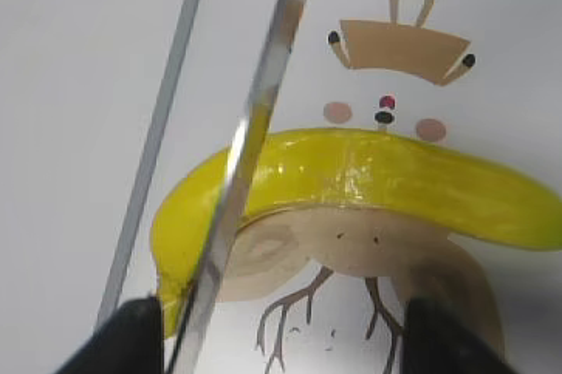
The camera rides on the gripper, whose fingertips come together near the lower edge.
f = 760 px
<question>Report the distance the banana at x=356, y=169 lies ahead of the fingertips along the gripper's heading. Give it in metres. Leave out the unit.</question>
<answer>0.188</answer>
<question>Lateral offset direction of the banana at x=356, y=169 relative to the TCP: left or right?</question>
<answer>right</answer>
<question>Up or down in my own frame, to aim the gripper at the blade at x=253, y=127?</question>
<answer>down</answer>
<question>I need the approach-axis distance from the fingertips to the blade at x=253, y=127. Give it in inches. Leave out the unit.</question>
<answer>9.1</answer>
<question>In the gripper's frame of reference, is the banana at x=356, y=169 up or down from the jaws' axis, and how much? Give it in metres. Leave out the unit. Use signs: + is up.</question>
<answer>-0.042</answer>
